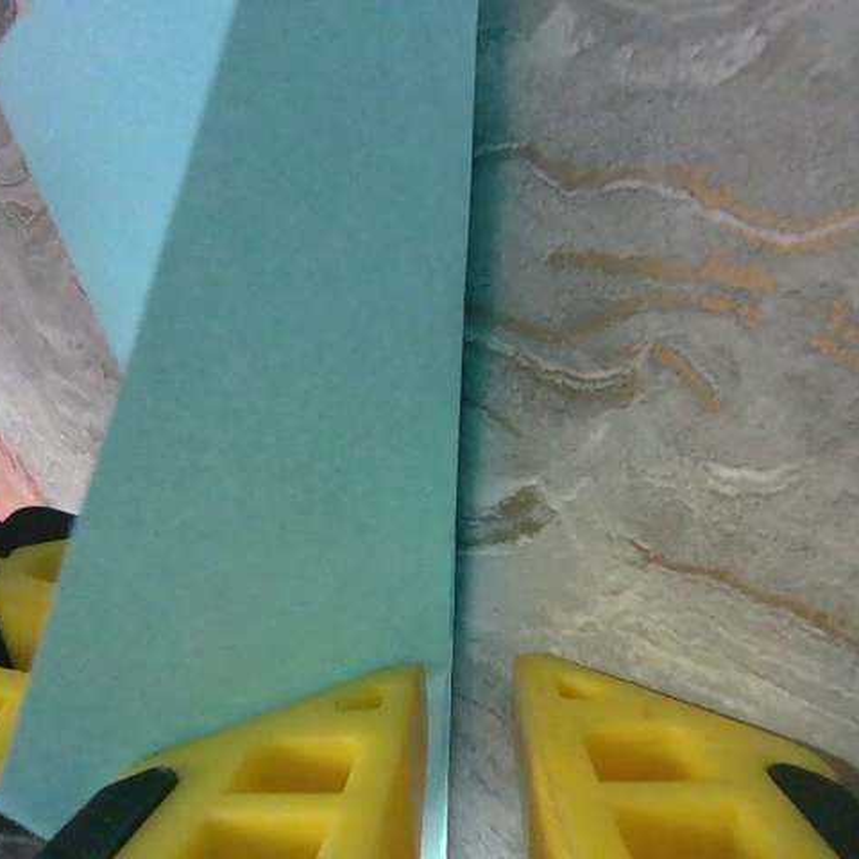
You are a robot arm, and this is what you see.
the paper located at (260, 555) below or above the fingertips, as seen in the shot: above
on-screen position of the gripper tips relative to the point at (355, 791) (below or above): above
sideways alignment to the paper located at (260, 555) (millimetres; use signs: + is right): -22
